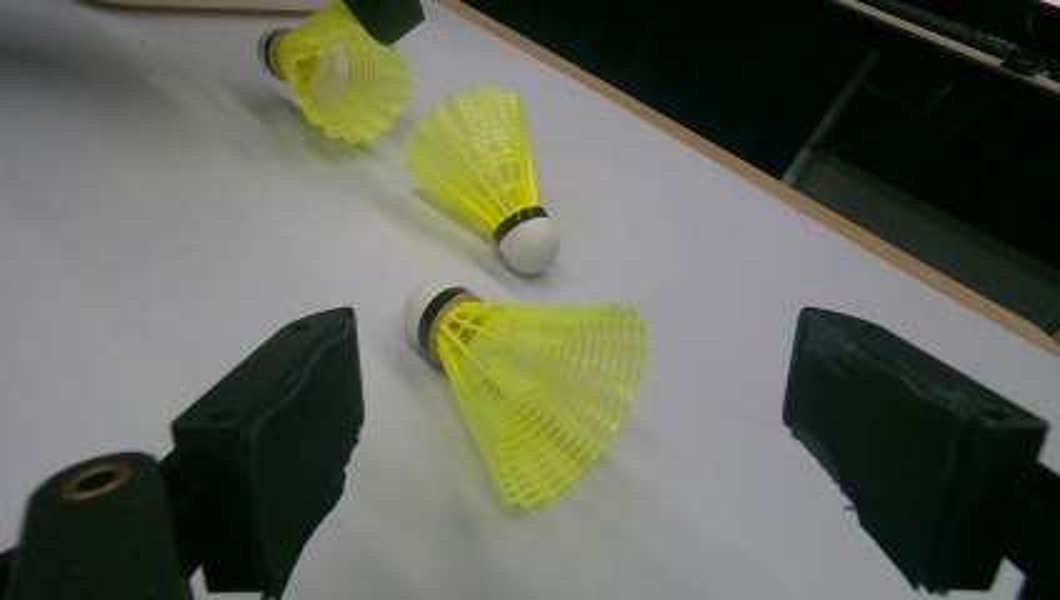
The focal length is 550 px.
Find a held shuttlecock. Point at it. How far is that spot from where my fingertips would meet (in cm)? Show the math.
Where the fingertips would meet: pixel (572, 331), depth: about 11.2 cm
Held shuttlecock: pixel (338, 63), depth: about 26.9 cm
Ahead = object depth - fingertip depth = 26.9 - 11.2 = 15.7 cm
Right of the fingertips: about -10.3 cm
Down from the fingertips: about -12.4 cm
Total distance = sqrt(ahead^2 + right^2 + down^2) = sqrt(15.7^2 + (-10.3)^2 + (-12.4)^2) = 22.5 cm
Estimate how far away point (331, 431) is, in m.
0.08
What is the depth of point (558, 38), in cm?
151.4
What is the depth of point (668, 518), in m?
0.17
